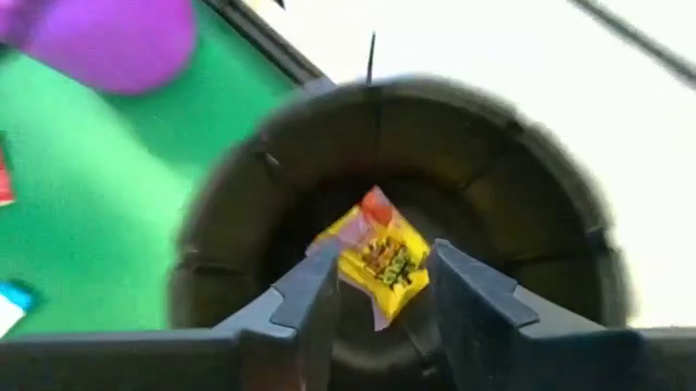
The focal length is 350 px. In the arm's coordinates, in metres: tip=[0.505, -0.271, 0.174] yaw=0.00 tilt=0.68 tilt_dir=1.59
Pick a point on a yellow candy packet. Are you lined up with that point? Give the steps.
Yellow candy packet: pixel (380, 266)
Spot straight below the gripper: (373, 287)
Error right in the image ≈ 0.005 m
Error up in the image ≈ 0.015 m
Image right, in the arm's axes = (cos(yaw), sin(yaw)) = (cos(0.00), sin(0.00)) = (1.000, 0.000)
Image up, in the arm's axes = (-sin(yaw), cos(yaw)) = (0.000, 1.000)
Move = error right × image right + error up × image up = 0.005 × (1.000, 0.000) + 0.015 × (0.000, 1.000) = (0.005, 0.015) m
Target = tip + move = (0.505, -0.271) + (0.005, 0.015) = (0.510, -0.256) m
Distance to move = √(0.005² + 0.015²) = 0.016 m
Lined up (within 0.02 m)? 0.016 < 0.02, so yes
